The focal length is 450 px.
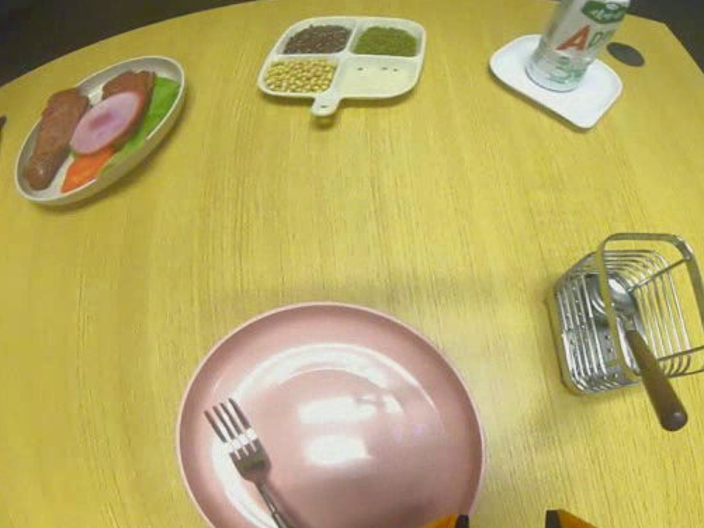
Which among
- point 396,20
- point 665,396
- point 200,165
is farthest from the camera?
point 396,20

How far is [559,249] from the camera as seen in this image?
0.350 m

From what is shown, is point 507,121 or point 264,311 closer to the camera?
point 264,311

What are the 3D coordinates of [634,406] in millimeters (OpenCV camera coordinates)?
(215, 127, 285)

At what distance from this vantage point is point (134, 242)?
364 mm

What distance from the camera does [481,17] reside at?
497 mm

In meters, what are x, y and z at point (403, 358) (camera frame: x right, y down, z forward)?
(0.034, 0.073, 0.298)

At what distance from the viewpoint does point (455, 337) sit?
31.9cm

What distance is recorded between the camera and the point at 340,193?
374 mm

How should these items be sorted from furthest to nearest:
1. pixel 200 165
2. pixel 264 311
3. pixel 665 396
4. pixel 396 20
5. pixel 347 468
pixel 396 20 > pixel 200 165 > pixel 264 311 > pixel 347 468 > pixel 665 396

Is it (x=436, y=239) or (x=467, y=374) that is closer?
(x=467, y=374)

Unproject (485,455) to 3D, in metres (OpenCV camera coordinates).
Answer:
(0.080, 0.141, 0.257)

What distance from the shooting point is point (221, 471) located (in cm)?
27.2

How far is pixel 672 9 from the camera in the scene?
49.9 centimetres

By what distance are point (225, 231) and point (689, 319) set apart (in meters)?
0.409

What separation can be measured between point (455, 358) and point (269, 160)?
25.0 cm

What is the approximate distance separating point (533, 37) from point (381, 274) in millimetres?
404

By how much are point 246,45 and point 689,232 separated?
0.546 metres

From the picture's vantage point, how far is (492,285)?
1.103ft

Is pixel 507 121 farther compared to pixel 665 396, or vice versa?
pixel 507 121

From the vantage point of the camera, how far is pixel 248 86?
0.431 metres

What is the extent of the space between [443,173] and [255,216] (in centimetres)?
16.4

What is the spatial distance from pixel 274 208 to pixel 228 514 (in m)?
0.262
